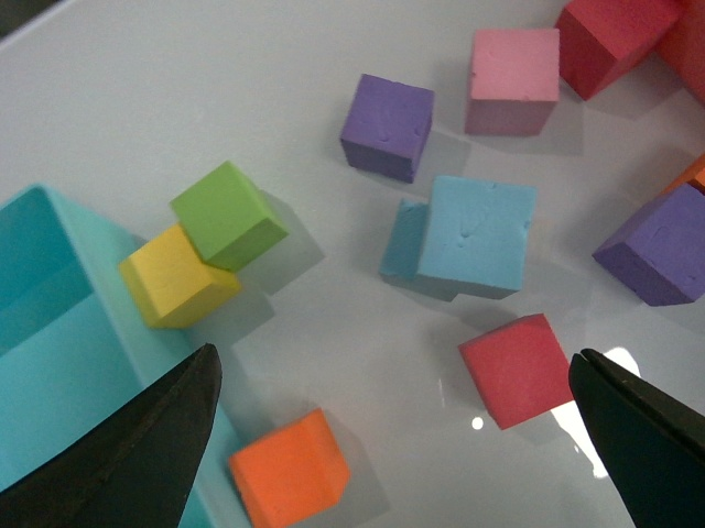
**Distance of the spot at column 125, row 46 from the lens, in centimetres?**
~46 centimetres

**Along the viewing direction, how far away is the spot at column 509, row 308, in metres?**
~0.36 metres

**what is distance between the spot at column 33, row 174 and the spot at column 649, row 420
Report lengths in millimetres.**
~540 millimetres

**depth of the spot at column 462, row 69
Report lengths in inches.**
~16 inches

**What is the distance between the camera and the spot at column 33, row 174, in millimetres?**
~443 millimetres

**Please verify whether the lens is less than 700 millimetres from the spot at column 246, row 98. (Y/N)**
Y

